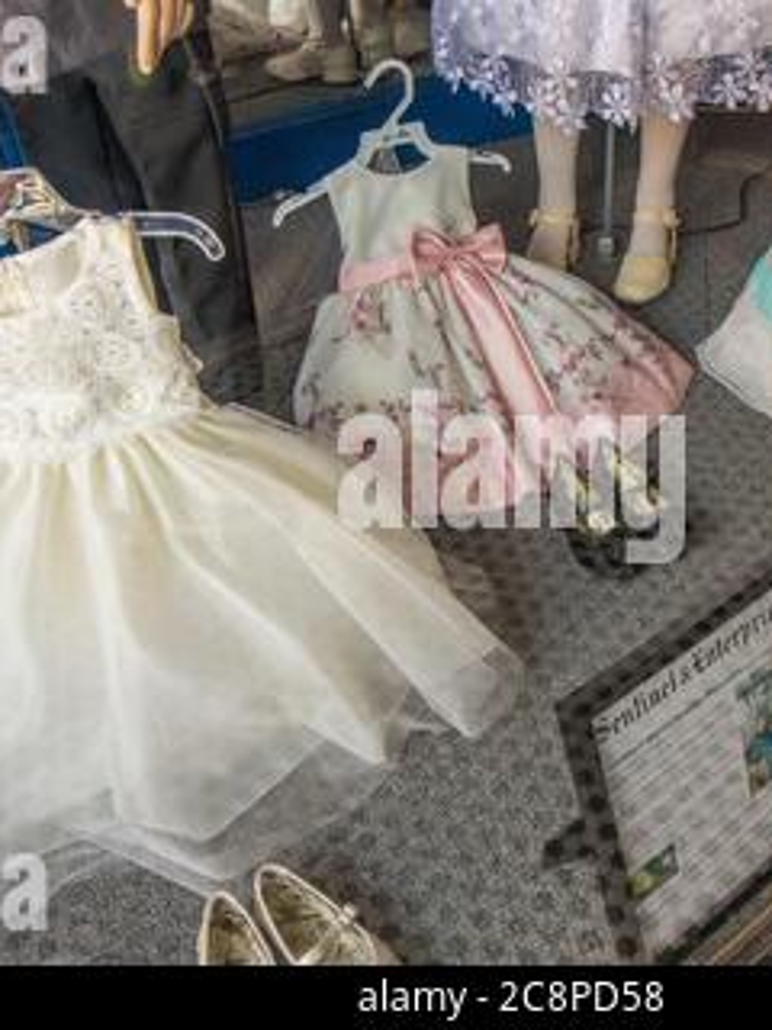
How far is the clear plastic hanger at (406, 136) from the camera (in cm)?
152.1
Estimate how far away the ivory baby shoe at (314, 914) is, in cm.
95.5
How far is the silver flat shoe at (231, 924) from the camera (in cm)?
92.7
